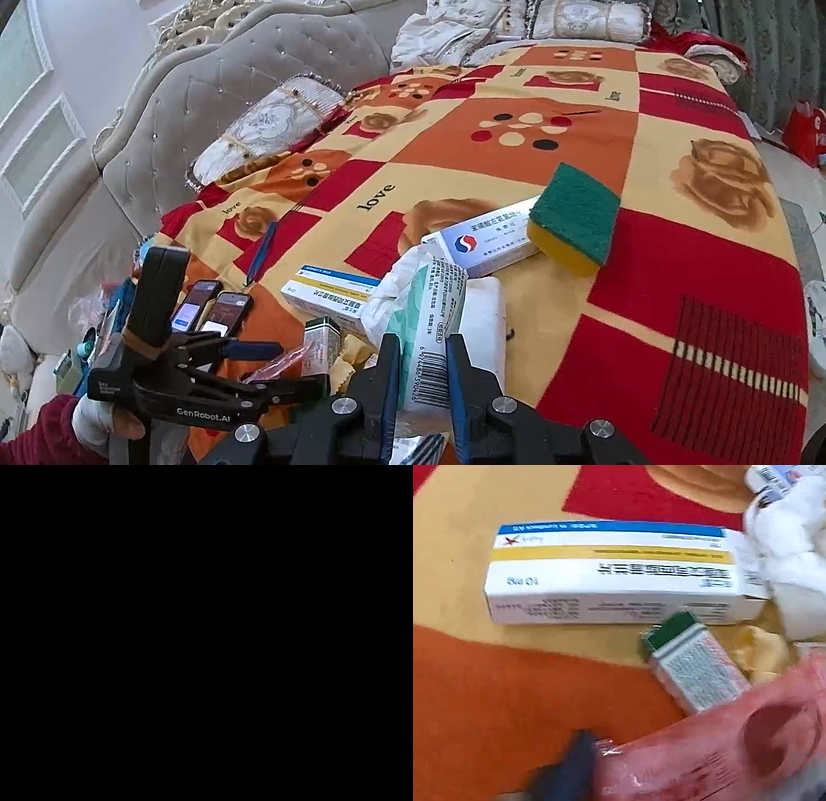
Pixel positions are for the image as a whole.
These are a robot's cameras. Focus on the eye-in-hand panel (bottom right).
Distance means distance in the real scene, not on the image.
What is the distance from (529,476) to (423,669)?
0.415ft

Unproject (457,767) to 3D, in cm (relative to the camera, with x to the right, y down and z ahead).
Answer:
(-6.7, 5.0, 11.4)

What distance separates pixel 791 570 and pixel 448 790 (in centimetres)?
16.8

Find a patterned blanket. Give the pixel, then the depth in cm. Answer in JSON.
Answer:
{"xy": [475, 681], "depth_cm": 13.0}

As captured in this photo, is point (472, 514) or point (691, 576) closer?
point (691, 576)

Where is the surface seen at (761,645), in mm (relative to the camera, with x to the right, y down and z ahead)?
(58, 5, 130)

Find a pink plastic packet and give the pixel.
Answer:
[725, 762]

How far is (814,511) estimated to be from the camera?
0.137 metres

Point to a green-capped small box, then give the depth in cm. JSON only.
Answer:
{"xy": [692, 665], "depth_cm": 12.0}

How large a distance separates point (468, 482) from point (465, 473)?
0.038 ft

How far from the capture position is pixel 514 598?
4.95 inches

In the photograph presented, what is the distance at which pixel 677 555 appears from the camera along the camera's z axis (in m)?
0.143

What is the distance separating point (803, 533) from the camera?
0.132m

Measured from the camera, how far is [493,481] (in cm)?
18.2

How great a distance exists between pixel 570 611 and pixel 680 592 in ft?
0.148

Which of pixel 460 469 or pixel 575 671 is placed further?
pixel 460 469

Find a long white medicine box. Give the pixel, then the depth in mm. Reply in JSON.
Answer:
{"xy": [616, 578], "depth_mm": 134}

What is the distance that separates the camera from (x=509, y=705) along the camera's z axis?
12.8 cm

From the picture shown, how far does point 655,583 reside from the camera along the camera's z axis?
0.442 feet

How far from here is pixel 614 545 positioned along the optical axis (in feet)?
0.464
